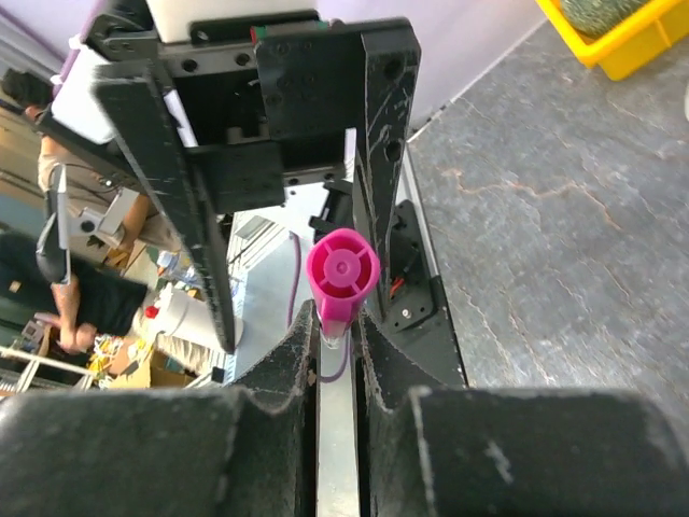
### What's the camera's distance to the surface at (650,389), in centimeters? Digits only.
30.1

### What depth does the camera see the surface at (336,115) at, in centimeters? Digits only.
17.5

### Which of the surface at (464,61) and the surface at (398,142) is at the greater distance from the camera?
surface at (464,61)

